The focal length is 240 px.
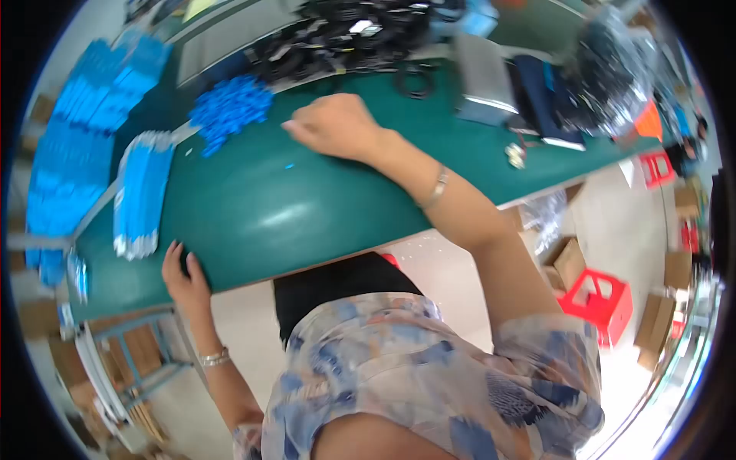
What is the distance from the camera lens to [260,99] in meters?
0.315

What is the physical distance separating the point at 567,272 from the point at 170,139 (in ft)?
5.543

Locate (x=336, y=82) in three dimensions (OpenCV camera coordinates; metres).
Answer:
(-0.052, -0.242, 0.333)

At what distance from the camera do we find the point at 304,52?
0.871ft

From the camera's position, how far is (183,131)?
308mm

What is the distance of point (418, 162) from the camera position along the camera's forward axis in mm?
261

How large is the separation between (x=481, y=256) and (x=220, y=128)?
45.1 centimetres

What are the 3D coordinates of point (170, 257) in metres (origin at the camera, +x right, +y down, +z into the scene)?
(-0.319, 0.046, 0.278)

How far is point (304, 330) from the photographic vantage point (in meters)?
0.404

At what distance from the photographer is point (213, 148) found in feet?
1.047

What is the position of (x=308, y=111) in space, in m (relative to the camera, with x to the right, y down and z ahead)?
(-0.069, -0.137, 0.244)

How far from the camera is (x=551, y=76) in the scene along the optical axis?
1.008 ft

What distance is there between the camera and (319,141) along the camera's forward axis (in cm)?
25.9

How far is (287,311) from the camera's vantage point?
43.9 cm
